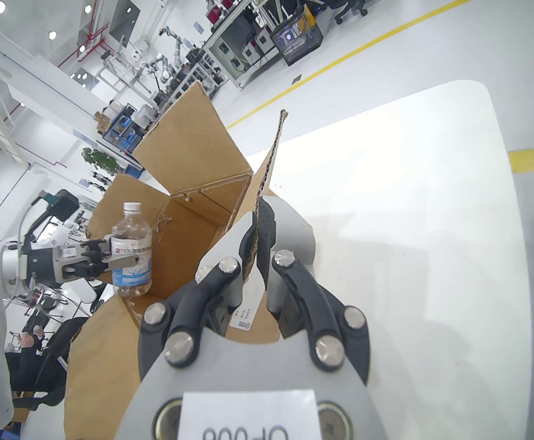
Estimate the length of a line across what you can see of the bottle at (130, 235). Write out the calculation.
True size: about 18.2 cm
Opposite edges: (130, 298), (131, 202)
Size in pixels = sqrt((131 - 130)^2 + (298 - 202)^2) = 96 px
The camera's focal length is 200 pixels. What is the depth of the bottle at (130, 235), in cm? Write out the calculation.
Depth = focal length * true size / size in pixels = 200 * 18.2 / 96 = 37.9 cm
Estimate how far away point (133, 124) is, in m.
4.811
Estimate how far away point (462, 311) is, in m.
0.175
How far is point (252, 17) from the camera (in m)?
2.946
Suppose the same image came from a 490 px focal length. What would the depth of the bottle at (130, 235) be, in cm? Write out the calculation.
Depth = focal length * true size / size in pixels = 490 * 18.2 / 96 = 92.9 cm
